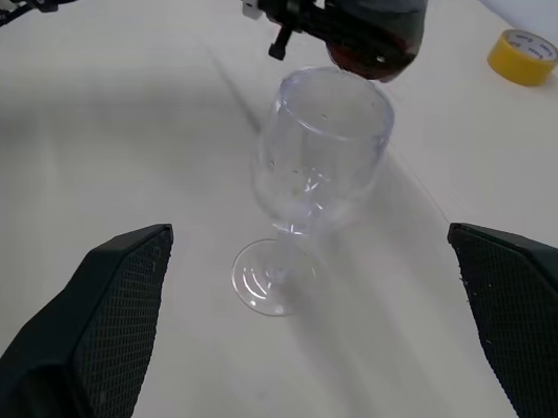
[INFO] range pixel x=379, y=304 to pixel x=316, y=75 (inches): 8
[INFO] pixel x=316, y=75 z-depth (inches): 8
[INFO] dist pixel x=513, y=361 to pixel x=379, y=374 (inches): 9
[INFO] 3D dist pixel x=460, y=195 to pixel x=397, y=348 (inches): 7
[INFO] pixel x=513, y=361 camera range (inches): 3
[INFO] pixel x=341, y=204-to-pixel x=397, y=348 depth gap (inches): 4
[INFO] range to pixel x=379, y=374 (inches): 12
